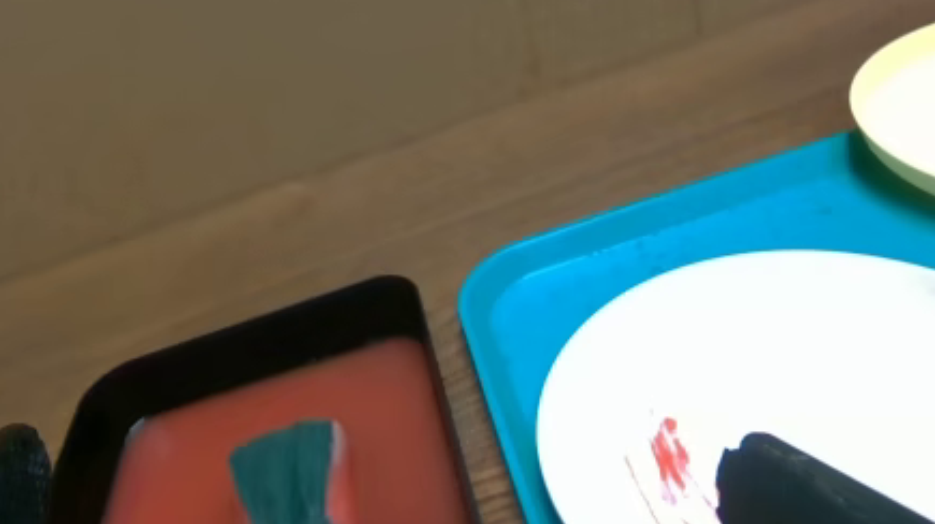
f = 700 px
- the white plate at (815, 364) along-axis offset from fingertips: 15.6 cm
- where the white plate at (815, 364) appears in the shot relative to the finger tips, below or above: Above
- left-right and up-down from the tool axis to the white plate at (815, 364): Right 17.4 cm, down 10.5 cm
